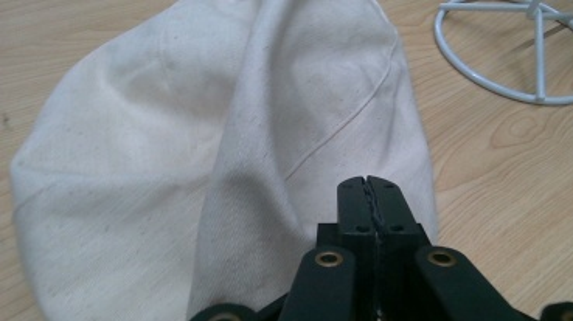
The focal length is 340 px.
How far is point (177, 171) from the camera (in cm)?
16.9
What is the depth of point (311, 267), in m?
0.070
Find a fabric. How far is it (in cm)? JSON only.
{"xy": [154, 213], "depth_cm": 15.7}
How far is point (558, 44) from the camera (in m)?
0.273
